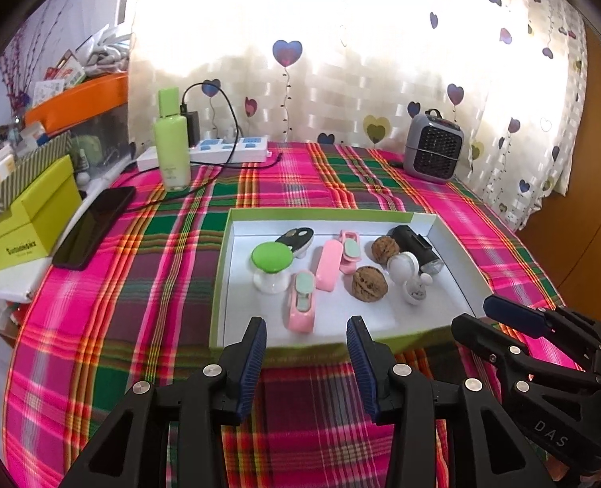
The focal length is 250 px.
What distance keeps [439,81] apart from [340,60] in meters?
0.290

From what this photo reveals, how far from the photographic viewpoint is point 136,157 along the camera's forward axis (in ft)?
1.495

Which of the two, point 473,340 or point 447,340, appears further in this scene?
point 447,340

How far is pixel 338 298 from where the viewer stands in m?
0.204

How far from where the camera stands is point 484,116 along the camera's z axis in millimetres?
469

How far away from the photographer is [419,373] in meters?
0.069

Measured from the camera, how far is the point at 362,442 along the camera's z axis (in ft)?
0.378

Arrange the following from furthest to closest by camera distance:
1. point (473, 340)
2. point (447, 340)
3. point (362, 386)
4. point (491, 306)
1. point (447, 340)
2. point (491, 306)
3. point (473, 340)
4. point (362, 386)

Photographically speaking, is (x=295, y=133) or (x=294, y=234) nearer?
(x=294, y=234)

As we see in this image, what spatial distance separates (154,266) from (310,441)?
0.208 meters

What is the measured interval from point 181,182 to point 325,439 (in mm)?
347

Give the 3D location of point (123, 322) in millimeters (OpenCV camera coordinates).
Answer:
(-153, 64, 163)

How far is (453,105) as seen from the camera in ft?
1.667

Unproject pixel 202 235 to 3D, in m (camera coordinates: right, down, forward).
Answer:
(-0.106, -0.010, 0.250)

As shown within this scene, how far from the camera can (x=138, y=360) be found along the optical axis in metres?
0.142

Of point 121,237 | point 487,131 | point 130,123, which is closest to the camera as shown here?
point 121,237

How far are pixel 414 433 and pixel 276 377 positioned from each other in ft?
0.401

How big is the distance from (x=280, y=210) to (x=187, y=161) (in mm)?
184

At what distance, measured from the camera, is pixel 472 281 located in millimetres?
202

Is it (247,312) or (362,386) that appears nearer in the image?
(362,386)

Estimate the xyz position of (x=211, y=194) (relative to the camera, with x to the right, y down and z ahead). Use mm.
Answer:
(-123, -70, 319)

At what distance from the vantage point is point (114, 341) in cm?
14.8

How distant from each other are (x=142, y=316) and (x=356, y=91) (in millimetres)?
580
